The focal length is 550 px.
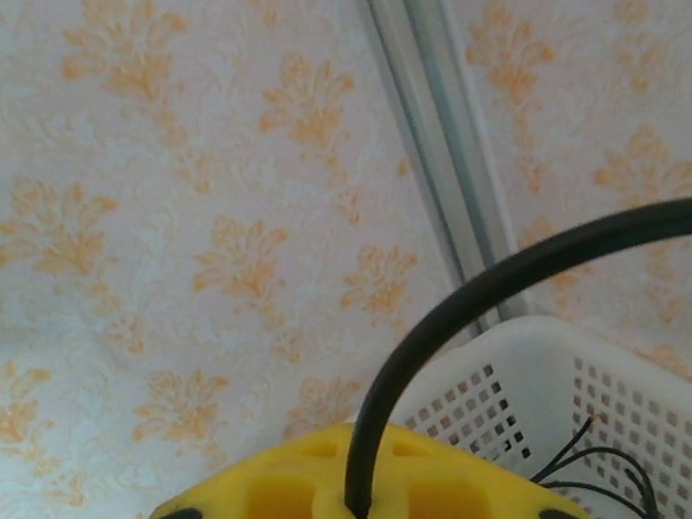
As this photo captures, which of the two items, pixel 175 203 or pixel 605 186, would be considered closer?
pixel 605 186

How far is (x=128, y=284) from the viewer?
0.29m

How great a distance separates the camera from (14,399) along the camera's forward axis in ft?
0.93

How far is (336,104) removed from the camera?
309mm

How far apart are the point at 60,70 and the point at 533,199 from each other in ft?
0.81

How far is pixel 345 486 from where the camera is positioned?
0.227 ft

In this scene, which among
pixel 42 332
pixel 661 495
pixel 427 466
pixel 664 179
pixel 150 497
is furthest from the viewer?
pixel 150 497

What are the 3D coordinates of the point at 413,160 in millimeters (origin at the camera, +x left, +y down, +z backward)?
(-42, -62, -335)

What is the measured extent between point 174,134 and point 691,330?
0.899 feet

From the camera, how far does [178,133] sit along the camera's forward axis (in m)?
0.28

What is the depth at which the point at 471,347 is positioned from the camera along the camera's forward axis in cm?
35.7

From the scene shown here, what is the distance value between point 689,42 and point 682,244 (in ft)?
0.30

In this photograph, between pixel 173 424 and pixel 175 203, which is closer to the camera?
pixel 175 203

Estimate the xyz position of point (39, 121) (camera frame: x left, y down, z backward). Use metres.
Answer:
(0.139, -0.063, -0.251)

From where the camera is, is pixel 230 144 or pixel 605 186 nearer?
pixel 605 186

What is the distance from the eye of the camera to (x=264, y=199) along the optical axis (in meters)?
0.31

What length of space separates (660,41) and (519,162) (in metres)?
0.11

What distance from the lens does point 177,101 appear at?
0.895ft

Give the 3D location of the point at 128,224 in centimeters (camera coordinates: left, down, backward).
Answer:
(11.0, -1.8, -28.1)

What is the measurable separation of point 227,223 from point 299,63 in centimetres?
9.5

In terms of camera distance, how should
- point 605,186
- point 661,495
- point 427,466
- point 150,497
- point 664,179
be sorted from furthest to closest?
1. point 150,497
2. point 661,495
3. point 605,186
4. point 664,179
5. point 427,466

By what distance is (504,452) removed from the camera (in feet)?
1.20

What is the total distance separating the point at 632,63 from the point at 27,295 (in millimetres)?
291
